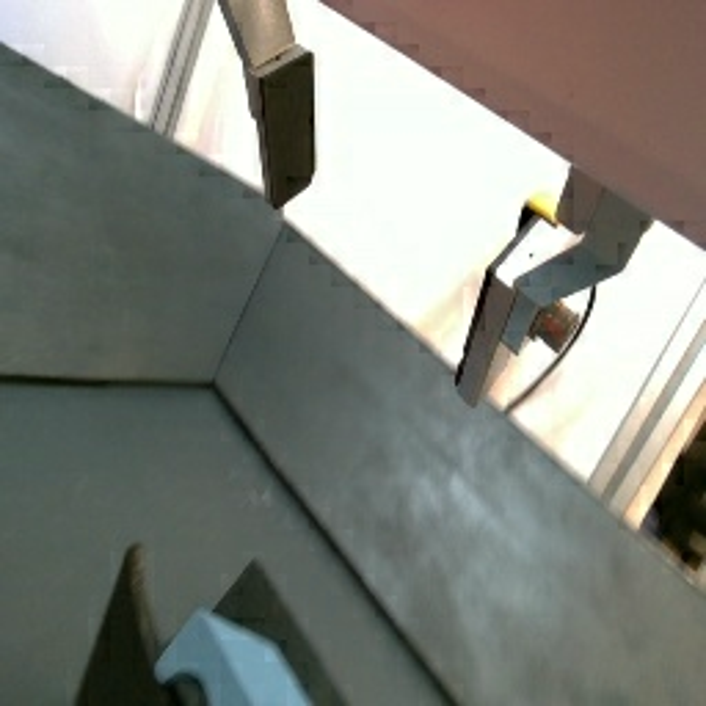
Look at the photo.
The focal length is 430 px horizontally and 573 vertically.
1. point (517,621) or point (514,326) nearer to camera
Point (514,326)
2. I'd like the distance from the camera to point (437,147).
59.7 cm
3. I'm trying to figure out if point (279,660) or point (431,558) is closer to the camera. Which?
Point (279,660)
4. Measure point (299,434) to point (431,558), straight line.
15.9 cm
5. What's the range from the camera to point (575,448)?
50.7 cm
6. what is distance of point (299,434) to the camera
44.9 cm
